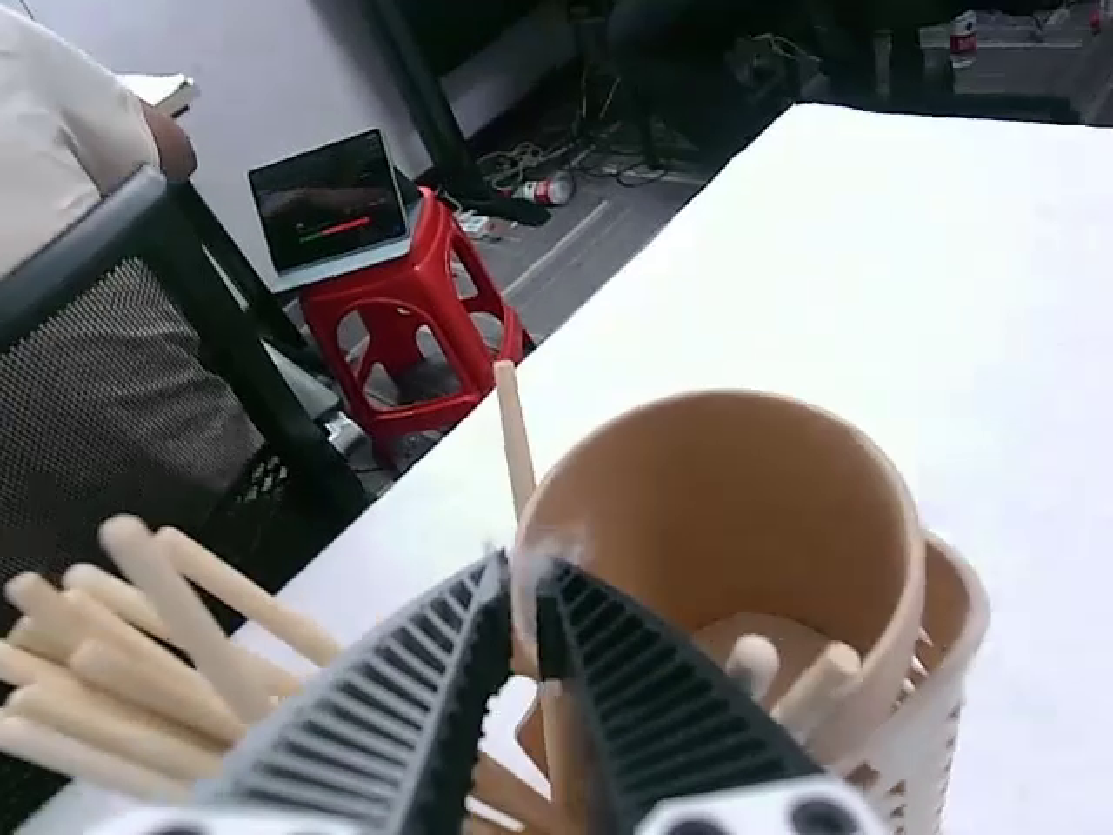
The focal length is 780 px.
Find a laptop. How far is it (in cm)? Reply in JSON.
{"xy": [331, 207], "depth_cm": 129.8}
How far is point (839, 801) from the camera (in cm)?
7.5
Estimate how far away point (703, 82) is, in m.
1.58
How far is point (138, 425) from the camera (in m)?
0.58
